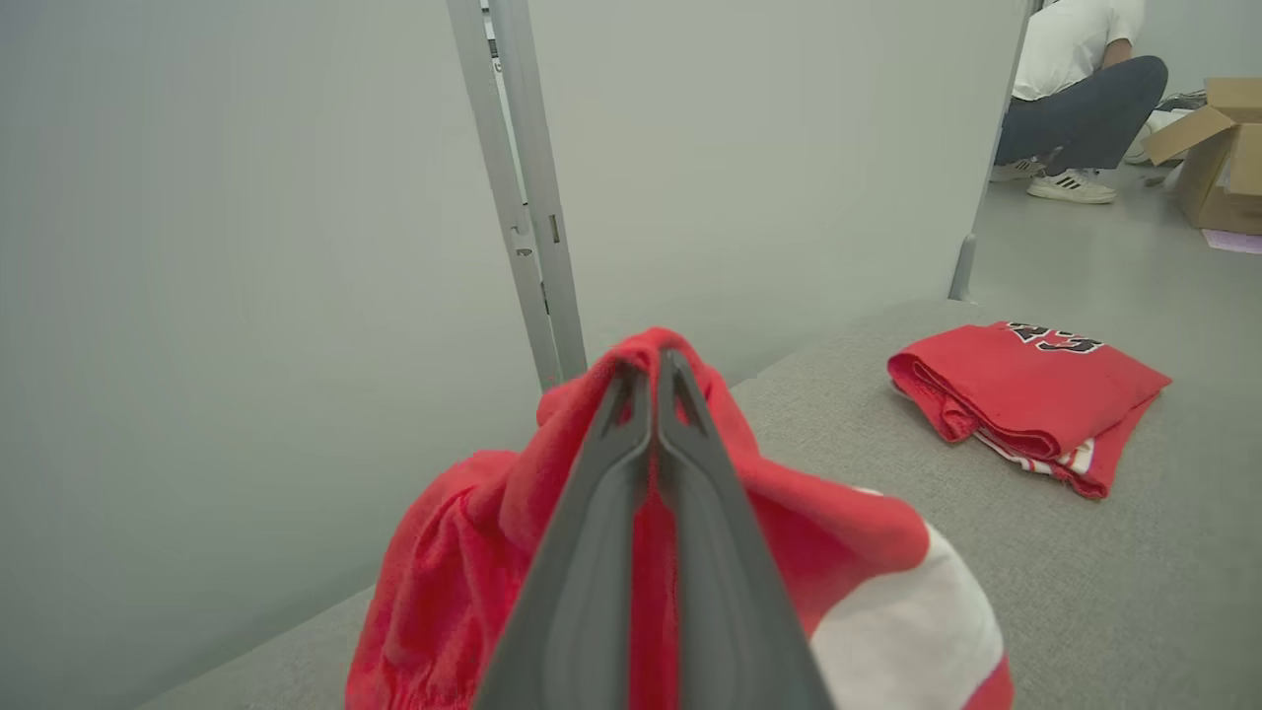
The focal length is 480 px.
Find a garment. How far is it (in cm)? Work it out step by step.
Location: (1022, 386)
Edge pixels: (910, 345), (1129, 434)
Span in the image = √((1129 − 910)² + (434 − 345)²) = 236 px
Real span ≈ 18.5 cm
Depth = focal length × real span / span in the image = 480 × 18.5 / 236 = 37.6 cm
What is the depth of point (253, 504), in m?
0.515
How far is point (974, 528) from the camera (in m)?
0.315
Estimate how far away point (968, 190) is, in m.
1.102
